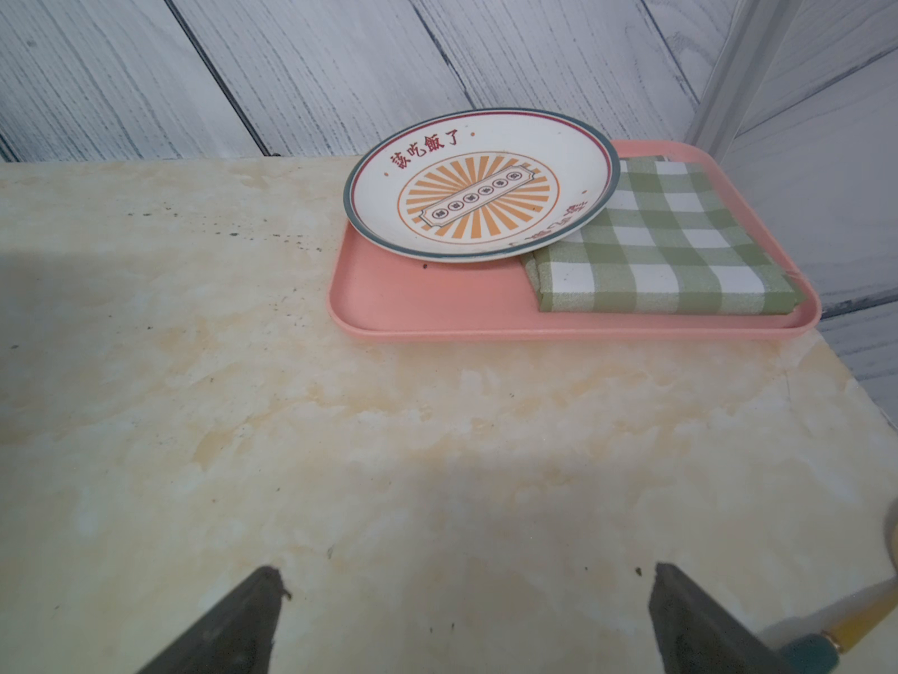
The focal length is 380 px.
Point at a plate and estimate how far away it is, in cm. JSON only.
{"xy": [477, 186], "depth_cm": 29.0}
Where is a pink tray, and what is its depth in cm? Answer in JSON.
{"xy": [394, 300], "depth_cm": 23.7}
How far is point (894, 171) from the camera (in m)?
0.237
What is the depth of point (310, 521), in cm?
16.6
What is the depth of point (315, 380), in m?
0.208
